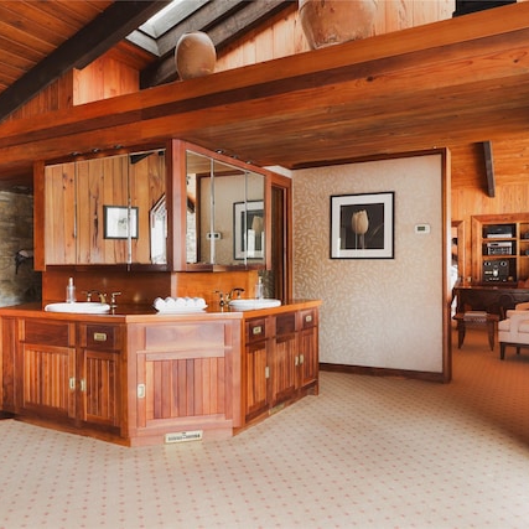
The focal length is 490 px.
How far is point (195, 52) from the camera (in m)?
3.609
